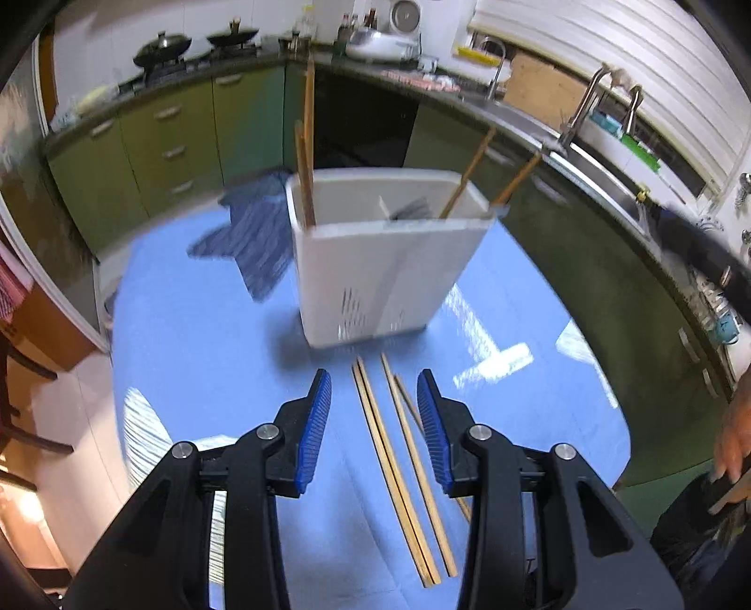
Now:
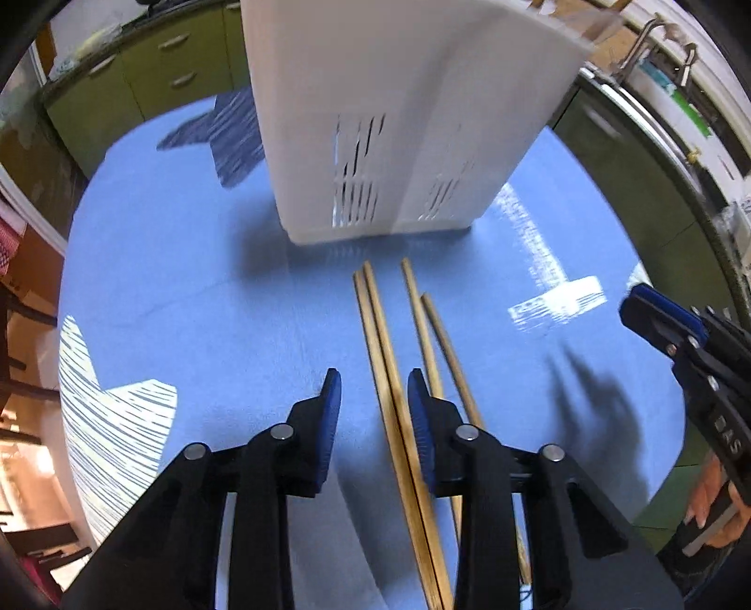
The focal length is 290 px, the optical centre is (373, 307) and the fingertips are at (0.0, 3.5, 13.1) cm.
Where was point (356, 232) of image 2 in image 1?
[351, 339]
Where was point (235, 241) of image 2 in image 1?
[271, 345]
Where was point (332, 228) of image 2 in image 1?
[337, 339]
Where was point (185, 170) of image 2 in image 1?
[216, 278]
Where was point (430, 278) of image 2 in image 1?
[399, 364]
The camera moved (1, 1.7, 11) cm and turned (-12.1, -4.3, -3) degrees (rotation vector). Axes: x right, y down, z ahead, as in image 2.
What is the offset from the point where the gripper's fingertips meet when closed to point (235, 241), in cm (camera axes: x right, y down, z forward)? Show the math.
Match in image 1: (271, 345)
Lens distortion: too large to triangulate
Estimated depth ≈ 17.2 cm
Right of the camera ≈ -9.0 cm
Down from the camera ≈ -4.3 cm
From the fingertips = (right, down, depth) - fingertips = (-9.0, -4.3, 17.2) - (0.0, 3.5, 13.1) = (-9.0, -7.8, 4.1) cm
Is that point where the fingertips would close? no
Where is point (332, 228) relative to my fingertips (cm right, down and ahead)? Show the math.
Match in image 1: (337, 339)
Lens distortion: too large to triangulate
Estimated depth ≈ 16.3 cm
Right of the camera ≈ -2.4 cm
Down from the camera ≈ -4.6 cm
From the fingertips = (right, down, depth) - fingertips = (-2.4, -4.6, 16.3) - (0.0, 3.5, 13.1) = (-2.4, -8.1, 3.2) cm
Is that point where the fingertips would close? no
